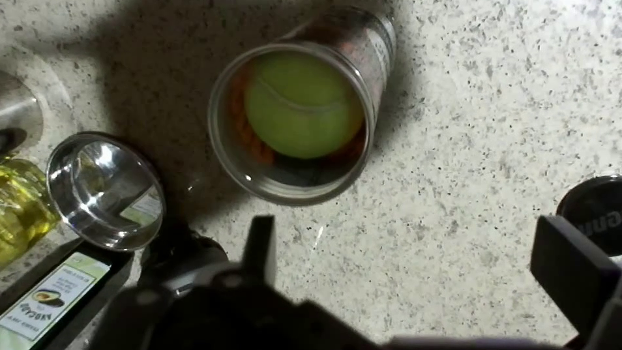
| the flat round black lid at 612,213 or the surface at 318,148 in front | the surface at 318,148 |
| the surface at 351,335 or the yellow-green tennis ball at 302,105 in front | the surface at 351,335 |
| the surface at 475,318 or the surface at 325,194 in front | the surface at 325,194 |
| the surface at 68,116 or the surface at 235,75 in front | the surface at 235,75 |
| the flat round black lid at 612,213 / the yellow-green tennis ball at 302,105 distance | 322 millimeters |
